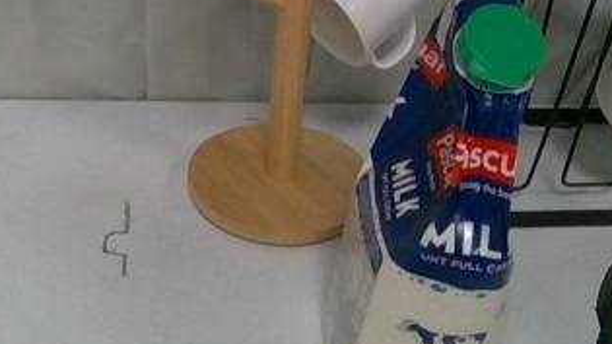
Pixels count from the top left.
1. Is the breadth of the green cap smaller than 14 millimetres? Return a boolean.
false
2. What's the depth to the green cap, in millimeters? Just the number.
271
